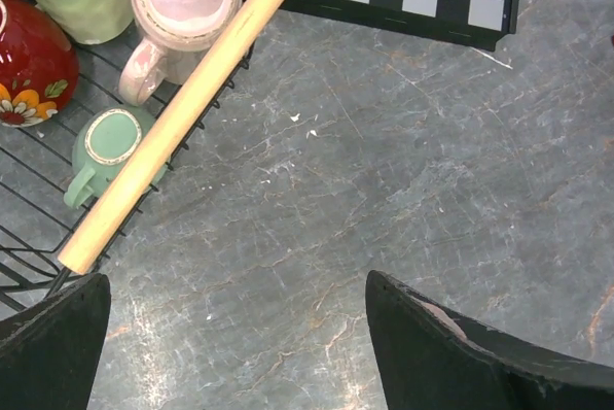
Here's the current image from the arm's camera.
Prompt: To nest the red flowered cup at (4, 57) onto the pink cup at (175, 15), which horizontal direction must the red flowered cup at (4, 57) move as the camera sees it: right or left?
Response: Right.

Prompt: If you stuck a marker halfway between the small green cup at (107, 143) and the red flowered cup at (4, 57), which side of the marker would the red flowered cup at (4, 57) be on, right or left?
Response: Left.

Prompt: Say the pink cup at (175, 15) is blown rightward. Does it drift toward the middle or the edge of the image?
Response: The middle.

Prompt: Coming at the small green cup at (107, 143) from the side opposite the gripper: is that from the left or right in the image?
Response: Left.

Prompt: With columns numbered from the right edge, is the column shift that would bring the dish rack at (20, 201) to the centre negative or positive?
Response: Negative.

